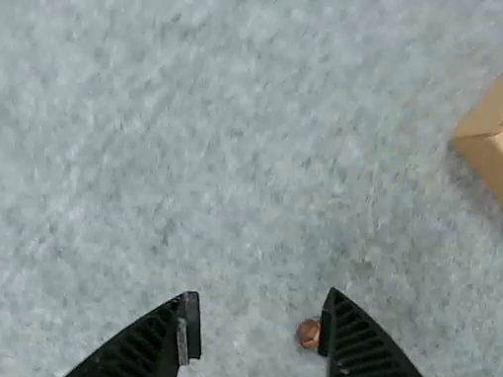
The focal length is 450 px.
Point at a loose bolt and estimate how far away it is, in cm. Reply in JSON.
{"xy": [309, 333], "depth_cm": 29.1}
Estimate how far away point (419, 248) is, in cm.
30.3
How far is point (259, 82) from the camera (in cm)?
27.0
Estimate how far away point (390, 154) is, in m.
0.29
